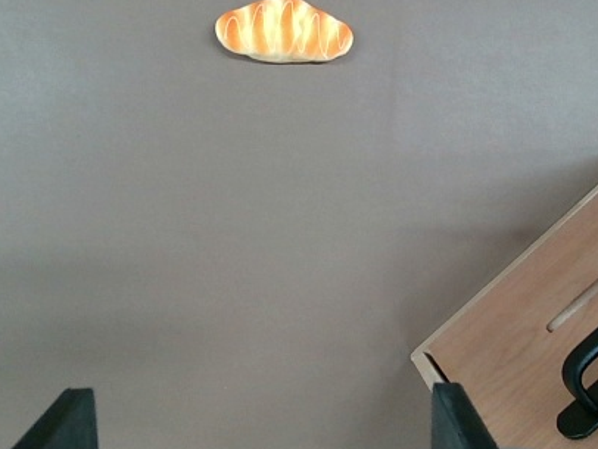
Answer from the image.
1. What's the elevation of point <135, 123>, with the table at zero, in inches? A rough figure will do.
0 inches.
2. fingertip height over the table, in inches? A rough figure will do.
17 inches.
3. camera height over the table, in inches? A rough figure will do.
23 inches.
